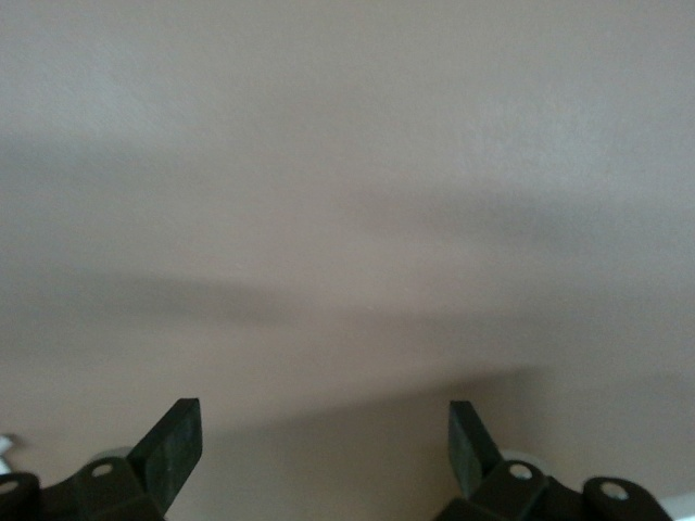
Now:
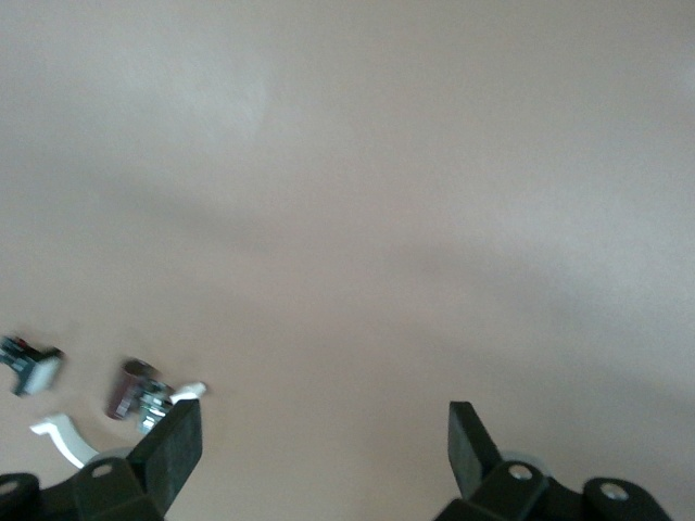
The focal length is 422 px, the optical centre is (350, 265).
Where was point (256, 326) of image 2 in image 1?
[55, 333]
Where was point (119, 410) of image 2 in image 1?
out of view
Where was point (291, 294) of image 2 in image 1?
[86, 271]
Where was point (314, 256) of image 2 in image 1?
[97, 203]
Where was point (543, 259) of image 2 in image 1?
[441, 111]
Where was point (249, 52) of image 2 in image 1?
out of view
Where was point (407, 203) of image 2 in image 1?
[208, 77]
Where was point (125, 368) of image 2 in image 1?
out of view
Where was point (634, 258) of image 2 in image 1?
[571, 73]
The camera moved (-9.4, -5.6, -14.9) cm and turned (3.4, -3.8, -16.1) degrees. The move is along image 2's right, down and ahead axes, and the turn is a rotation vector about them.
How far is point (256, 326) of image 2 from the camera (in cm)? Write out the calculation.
Match in image 1: (55, 333)
Lens distortion: small
Without the rotation = (55, 333) rotated by (-3.4, 3.8, 16.1) degrees = (83, 277)
Parallax in x = 83 - 256 = -173 px
Pixels from centre = 83 - 350 = -267 px
Depth = (focal length * move right - pixels from centre * move ahead) / parallax = (422 * (-9.4) - (-267) * (-14.9)) / (-173) = (-3966.8 - 3978.3) / (-173) = -7945.1 / (-173) = 45.9 cm
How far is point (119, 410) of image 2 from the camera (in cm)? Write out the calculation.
Match in image 1: out of view, so can't triangulate
Depth ≈ 45.0 cm
